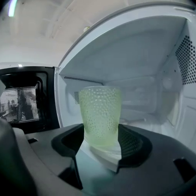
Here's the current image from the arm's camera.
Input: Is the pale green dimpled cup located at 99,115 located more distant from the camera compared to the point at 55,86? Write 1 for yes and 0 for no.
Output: 0
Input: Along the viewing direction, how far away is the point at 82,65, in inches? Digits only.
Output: 5.3
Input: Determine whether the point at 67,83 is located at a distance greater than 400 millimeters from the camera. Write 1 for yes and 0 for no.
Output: 0
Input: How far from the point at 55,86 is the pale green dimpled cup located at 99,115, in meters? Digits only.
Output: 0.173
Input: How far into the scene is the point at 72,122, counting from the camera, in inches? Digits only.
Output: 7.5
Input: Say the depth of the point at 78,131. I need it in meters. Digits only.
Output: 0.075
